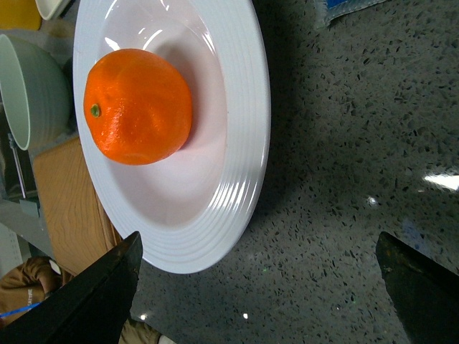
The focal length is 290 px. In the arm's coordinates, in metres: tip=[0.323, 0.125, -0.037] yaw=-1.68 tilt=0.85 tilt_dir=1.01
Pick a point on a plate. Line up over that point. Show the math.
Plate: pixel (190, 202)
Going straight down, the gripper lands at: (335, 204)
Error right in the image ≈ -0.095 m
Error up in the image ≈ -0.015 m
Image right, in the arm's axes = (cos(yaw), sin(yaw)) = (cos(-1.68), sin(-1.68)) = (-0.109, -0.994)
Image up, in the arm's axes = (-sin(yaw), cos(yaw)) = (0.994, -0.109)
Move = error right × image right + error up × image up = -0.095 × (-0.109, -0.994) + (-0.015) × (0.994, -0.109) = (-0.005, 0.096) m
Target = tip + move = (0.323, 0.125) + (-0.005, 0.096) = (0.318, 0.221) m
Length of the move = √((-0.005)² + 0.096²) = 0.096 m
Lined up before the move (within 0.02 m)? 0.096 ≥ 0.02, so no
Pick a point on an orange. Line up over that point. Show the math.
Orange: pixel (138, 97)
Going straight down, the gripper lands at: (335, 204)
Error right in the image ≈ -0.090 m
Error up in the image ≈ 0.053 m
Image right, in the arm's axes = (cos(yaw), sin(yaw)) = (cos(-1.68), sin(-1.68)) = (-0.109, -0.994)
Image up, in the arm's axes = (-sin(yaw), cos(yaw)) = (0.994, -0.109)
Move = error right × image right + error up × image up = -0.090 × (-0.109, -0.994) + 0.053 × (0.994, -0.109) = (0.062, 0.084) m
Target = tip + move = (0.323, 0.125) + (0.062, 0.084) = (0.385, 0.209) m
Length of the move = √(0.062² + 0.084²) = 0.104 m
Lined up before the move (within 0.02 m)? 0.104 ≥ 0.02, so no
